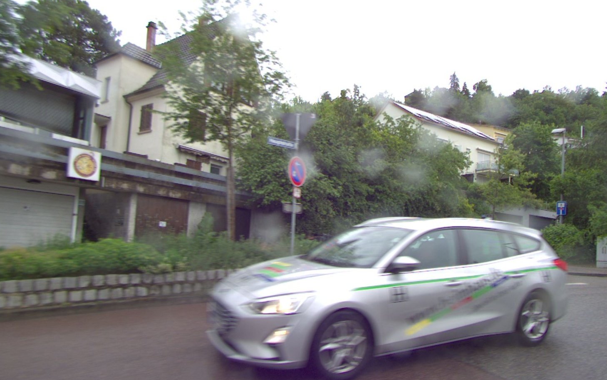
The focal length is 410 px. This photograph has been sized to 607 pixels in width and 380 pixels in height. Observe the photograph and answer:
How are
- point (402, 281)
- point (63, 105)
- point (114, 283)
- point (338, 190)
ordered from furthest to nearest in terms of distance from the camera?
1. point (338, 190)
2. point (63, 105)
3. point (114, 283)
4. point (402, 281)

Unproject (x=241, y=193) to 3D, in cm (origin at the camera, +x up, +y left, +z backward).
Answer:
(-18, 324, -2182)

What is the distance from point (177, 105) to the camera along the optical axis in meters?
8.04

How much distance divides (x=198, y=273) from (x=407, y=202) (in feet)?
66.9

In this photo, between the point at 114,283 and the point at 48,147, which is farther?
the point at 48,147

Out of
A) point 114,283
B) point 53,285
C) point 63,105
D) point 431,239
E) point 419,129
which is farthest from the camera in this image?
point 419,129

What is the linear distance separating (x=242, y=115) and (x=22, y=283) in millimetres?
5698

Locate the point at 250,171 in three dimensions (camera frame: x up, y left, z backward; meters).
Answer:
(0.83, 2.54, -19.77)

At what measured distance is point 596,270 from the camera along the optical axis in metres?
11.6

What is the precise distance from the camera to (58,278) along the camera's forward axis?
572 centimetres

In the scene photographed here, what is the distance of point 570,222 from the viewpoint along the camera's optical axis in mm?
17925

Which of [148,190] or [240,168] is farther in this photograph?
[240,168]

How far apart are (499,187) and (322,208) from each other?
746 inches

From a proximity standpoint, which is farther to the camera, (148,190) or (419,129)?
(419,129)

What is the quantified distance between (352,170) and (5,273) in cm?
2011

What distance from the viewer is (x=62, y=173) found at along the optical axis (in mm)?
14669

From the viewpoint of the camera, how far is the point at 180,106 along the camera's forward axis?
803 centimetres

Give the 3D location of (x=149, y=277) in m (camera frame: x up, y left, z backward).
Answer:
(-1.32, 2.40, -6.44)

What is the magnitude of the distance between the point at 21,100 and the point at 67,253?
500 inches

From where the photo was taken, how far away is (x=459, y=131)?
161ft

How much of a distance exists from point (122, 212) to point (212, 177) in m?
4.66

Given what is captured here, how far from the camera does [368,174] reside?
2522 centimetres

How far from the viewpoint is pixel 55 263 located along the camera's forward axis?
5882 mm
